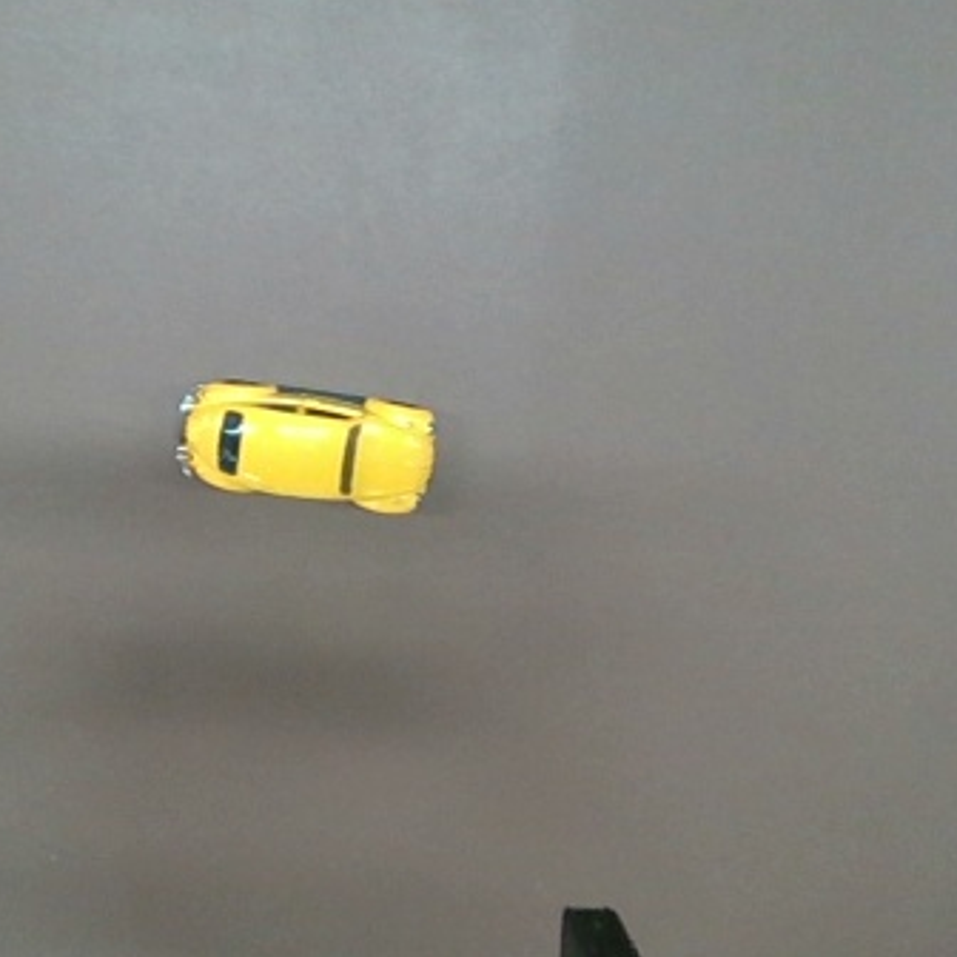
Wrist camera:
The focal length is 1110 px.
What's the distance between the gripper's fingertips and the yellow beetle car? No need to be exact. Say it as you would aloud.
Thirty-one centimetres

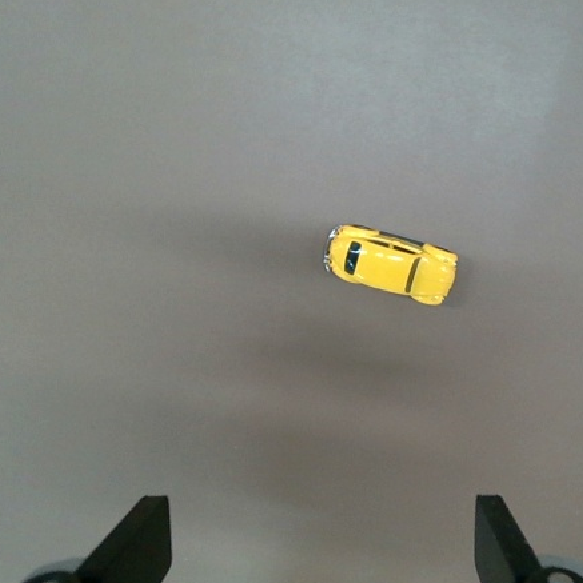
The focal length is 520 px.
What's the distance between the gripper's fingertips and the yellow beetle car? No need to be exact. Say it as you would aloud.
Twenty-seven centimetres

